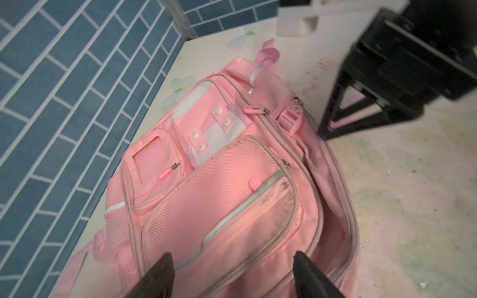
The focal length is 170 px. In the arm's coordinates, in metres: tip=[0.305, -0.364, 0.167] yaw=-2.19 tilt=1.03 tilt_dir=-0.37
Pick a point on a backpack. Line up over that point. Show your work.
Backpack: at (227, 193)
Spot straight below the gripper: (265, 255)
Error right in the image ~ -0.040 m
Error up in the image ~ 0.063 m
Image right, in the arm's axes = (cos(yaw), sin(yaw)) = (cos(-2.19), sin(-2.19)) = (-0.580, -0.814)
Image up, in the arm's axes = (-sin(yaw), cos(yaw)) = (0.814, -0.580)
Move = error right * image right + error up * image up = -0.040 * (-0.580, -0.814) + 0.063 * (0.814, -0.580) = (0.074, -0.004) m
Goal = tip + move = (0.305, -0.364) + (0.074, -0.004) = (0.379, -0.368) m
Length of the move = sqrt(0.074**2 + (-0.004)**2) = 0.074 m
Already lined up (within 0.02 m)? 0.074 >= 0.02, so no
